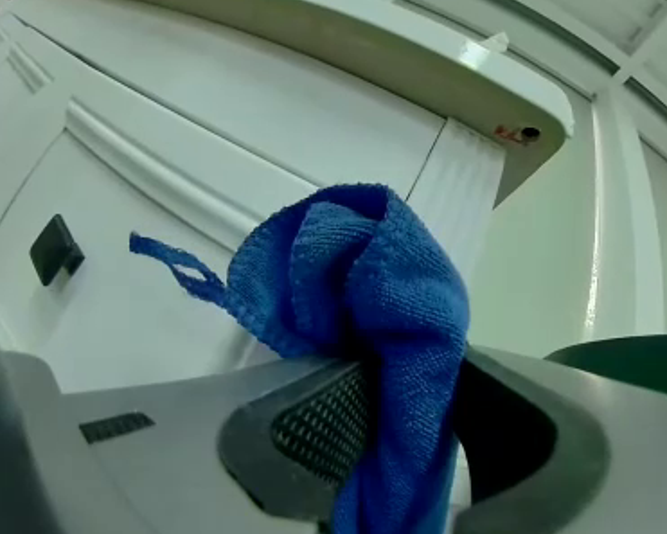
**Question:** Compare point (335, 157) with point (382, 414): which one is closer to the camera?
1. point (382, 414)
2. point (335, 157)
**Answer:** 1. point (382, 414)

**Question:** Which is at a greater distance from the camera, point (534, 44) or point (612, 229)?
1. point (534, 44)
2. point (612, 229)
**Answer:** 1. point (534, 44)

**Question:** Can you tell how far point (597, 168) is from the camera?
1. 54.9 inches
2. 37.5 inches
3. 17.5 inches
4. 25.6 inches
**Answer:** 2. 37.5 inches

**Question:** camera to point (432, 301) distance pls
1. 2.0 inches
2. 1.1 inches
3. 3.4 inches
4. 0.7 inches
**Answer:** 3. 3.4 inches

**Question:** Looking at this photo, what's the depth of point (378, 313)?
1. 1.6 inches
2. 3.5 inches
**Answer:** 2. 3.5 inches

